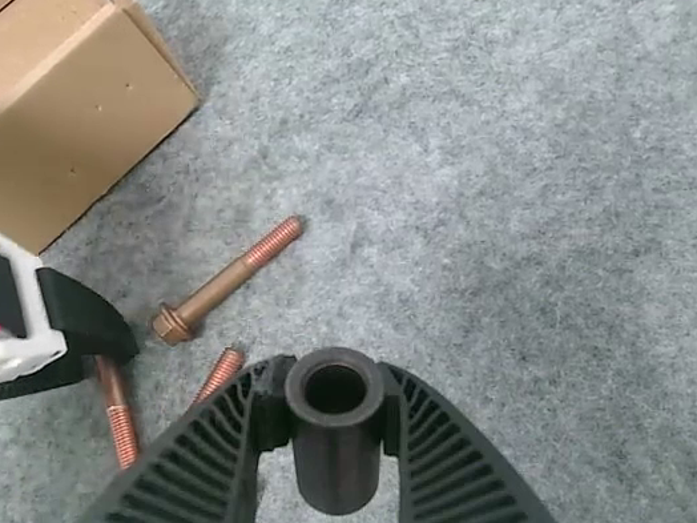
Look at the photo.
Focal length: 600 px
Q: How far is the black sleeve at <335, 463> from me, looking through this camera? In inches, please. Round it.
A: 4 inches.
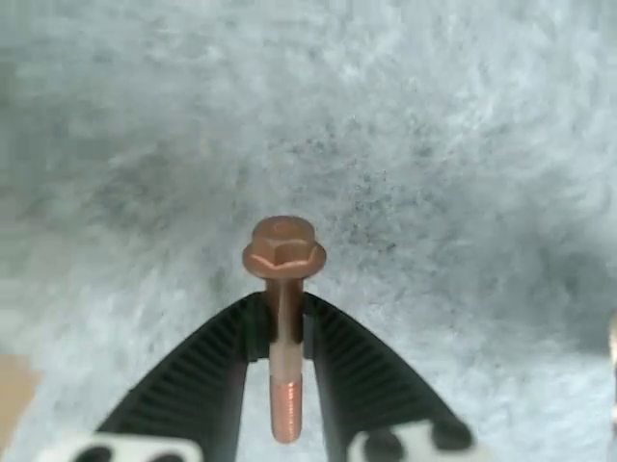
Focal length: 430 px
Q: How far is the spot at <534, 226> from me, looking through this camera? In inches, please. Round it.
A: 7 inches.
